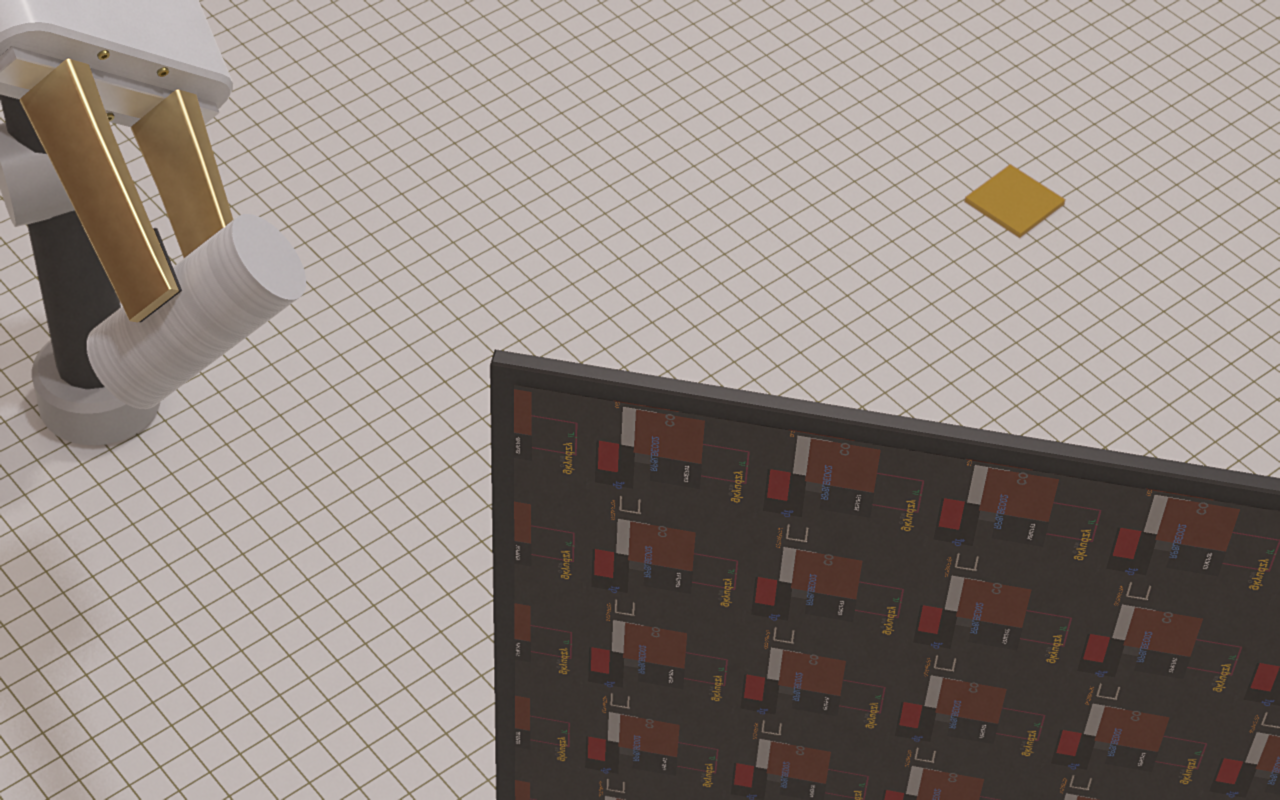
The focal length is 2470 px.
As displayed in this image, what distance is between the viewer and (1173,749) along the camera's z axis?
978mm

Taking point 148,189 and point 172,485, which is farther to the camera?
point 148,189

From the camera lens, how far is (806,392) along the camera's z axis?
1452mm

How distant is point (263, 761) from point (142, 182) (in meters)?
0.446

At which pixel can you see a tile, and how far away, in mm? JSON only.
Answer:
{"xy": [1014, 200], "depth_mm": 1562}

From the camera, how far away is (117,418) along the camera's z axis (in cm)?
138.9

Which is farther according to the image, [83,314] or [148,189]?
[148,189]

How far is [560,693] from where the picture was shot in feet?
3.375

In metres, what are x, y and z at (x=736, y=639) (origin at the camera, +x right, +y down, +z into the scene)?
(0.038, 0.095, 0.979)

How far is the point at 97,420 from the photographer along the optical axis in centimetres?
138.5

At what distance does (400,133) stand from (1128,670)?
2.555 feet

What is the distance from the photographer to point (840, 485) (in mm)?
899

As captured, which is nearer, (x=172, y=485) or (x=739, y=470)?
(x=739, y=470)

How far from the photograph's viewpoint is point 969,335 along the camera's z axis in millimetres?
1487

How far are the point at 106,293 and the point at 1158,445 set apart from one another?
604 millimetres

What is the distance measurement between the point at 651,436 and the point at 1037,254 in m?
0.690

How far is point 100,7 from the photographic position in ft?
3.200

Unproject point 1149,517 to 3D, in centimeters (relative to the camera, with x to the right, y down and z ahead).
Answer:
(18.2, 4.2, 88.0)
